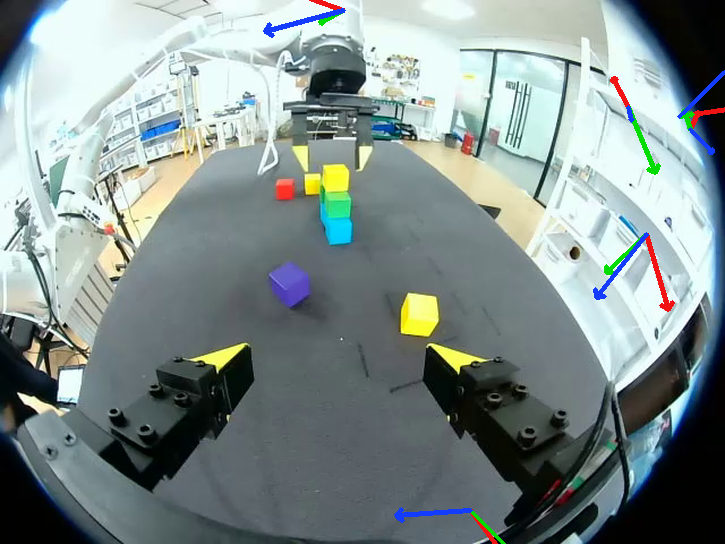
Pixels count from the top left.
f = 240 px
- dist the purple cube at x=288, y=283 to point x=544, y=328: 12.5 in
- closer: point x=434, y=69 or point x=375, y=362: point x=375, y=362
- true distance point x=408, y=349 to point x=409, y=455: 4.0 in
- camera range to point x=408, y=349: 8.3 in
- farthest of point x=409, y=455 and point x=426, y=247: point x=426, y=247
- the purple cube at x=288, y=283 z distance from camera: 8.9 in
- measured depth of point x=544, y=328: 8.8 in
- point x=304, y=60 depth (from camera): 9.7 in
